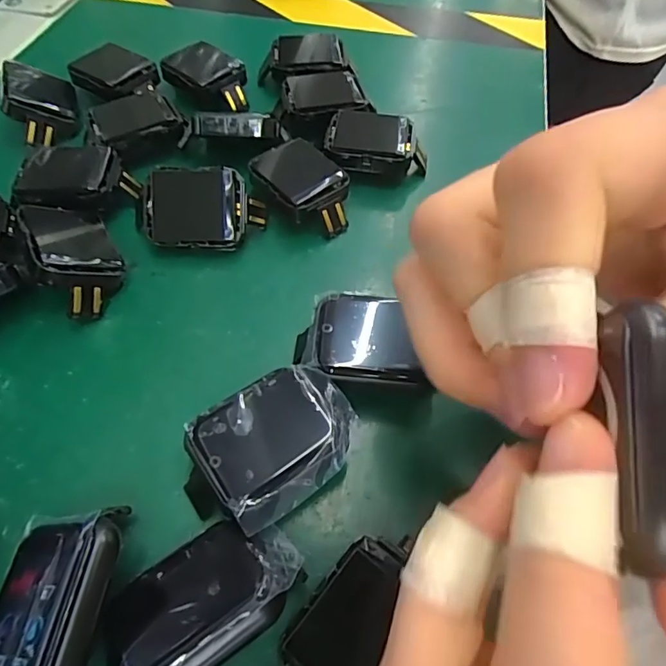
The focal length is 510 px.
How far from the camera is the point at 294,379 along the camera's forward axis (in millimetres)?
159

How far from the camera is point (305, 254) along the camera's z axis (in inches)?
8.42

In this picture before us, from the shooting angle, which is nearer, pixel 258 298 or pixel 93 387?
pixel 93 387

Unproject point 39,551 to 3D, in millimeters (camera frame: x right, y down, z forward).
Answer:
(-77, 58, 133)

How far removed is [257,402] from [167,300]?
6.8 centimetres

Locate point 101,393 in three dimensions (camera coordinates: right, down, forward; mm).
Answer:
(-80, 21, 175)

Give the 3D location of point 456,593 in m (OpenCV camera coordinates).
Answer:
(0.021, 0.045, 0.087)

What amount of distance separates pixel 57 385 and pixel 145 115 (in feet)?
0.442

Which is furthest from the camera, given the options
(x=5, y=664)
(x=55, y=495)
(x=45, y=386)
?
(x=45, y=386)

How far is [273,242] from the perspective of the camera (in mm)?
216

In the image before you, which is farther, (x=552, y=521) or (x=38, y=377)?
(x=38, y=377)

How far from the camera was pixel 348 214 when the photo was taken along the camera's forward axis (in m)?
0.226

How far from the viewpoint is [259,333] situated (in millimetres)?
189

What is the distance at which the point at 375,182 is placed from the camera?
23.5 centimetres

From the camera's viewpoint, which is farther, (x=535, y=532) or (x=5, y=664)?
(x=5, y=664)

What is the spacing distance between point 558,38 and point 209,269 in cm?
68.4

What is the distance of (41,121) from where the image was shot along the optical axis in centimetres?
23.6

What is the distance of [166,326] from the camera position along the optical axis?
0.630ft

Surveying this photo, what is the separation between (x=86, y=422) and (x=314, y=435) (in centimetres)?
8.0

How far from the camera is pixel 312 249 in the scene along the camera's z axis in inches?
8.48

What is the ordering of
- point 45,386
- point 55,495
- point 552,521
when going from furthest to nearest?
point 45,386
point 55,495
point 552,521

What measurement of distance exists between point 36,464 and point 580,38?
0.790 metres

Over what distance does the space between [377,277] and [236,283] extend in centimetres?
5.8
